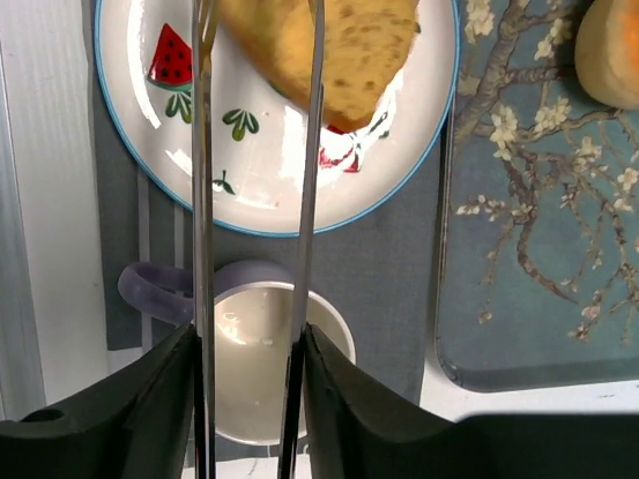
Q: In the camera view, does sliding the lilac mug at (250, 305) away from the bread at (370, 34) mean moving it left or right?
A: left
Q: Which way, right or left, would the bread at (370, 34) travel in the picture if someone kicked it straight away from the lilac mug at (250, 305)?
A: right
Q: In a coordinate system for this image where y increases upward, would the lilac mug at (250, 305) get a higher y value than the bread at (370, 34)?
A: no
